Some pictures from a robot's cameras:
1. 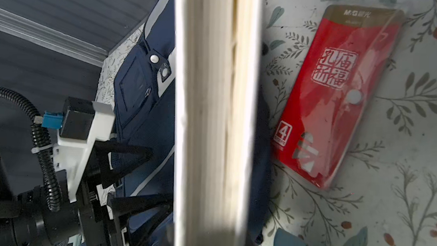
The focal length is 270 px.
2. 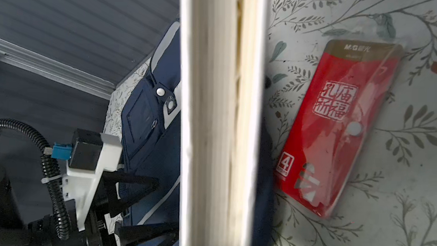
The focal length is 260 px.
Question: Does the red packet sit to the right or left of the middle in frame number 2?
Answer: right

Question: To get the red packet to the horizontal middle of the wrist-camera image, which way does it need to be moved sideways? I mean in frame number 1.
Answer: left

